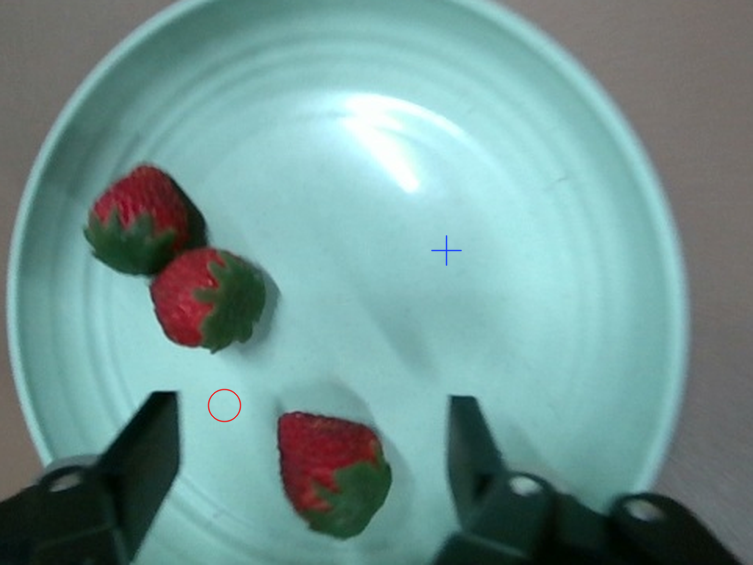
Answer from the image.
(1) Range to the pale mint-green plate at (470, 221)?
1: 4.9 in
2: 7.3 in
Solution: 2
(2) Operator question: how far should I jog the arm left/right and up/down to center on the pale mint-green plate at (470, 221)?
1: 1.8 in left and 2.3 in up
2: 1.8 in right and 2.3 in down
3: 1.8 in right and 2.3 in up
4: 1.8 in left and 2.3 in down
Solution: 3
